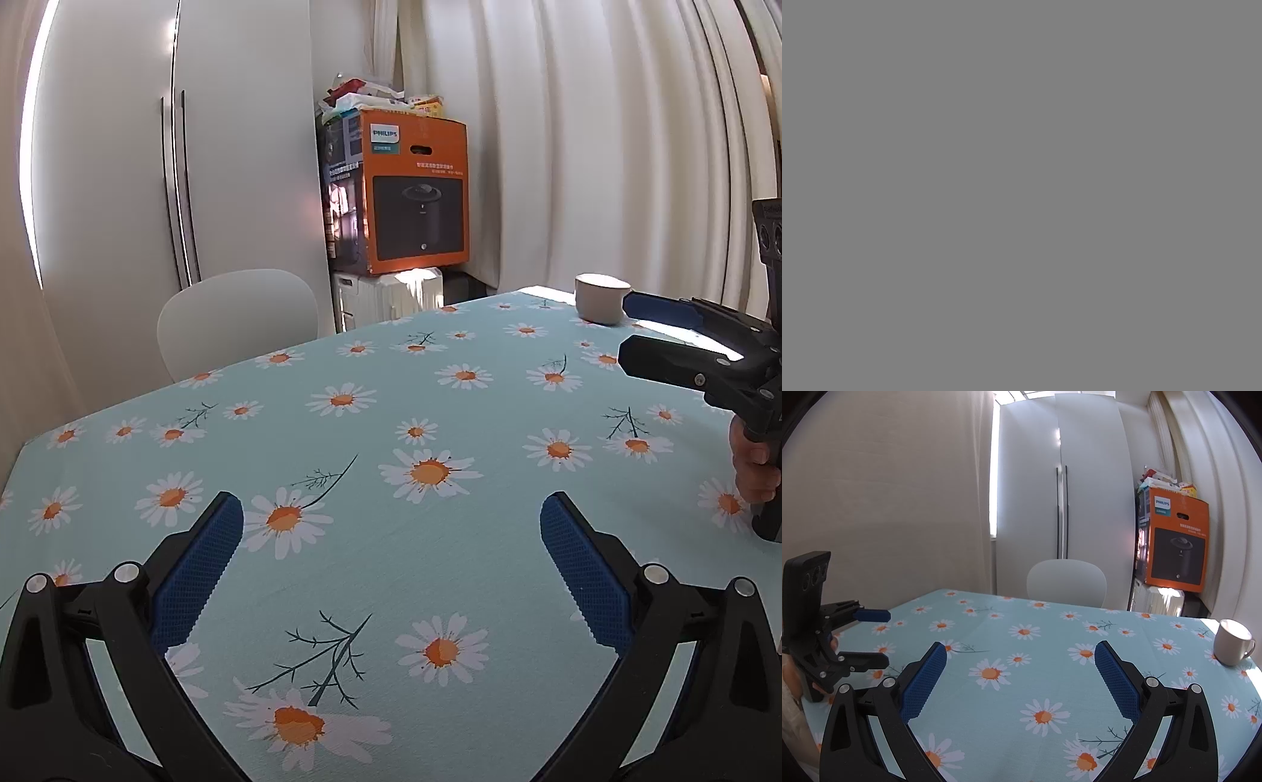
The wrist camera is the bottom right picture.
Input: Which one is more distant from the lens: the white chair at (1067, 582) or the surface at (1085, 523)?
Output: the surface at (1085, 523)
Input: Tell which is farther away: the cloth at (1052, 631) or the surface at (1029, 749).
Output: the cloth at (1052, 631)
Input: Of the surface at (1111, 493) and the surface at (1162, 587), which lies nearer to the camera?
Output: the surface at (1162, 587)
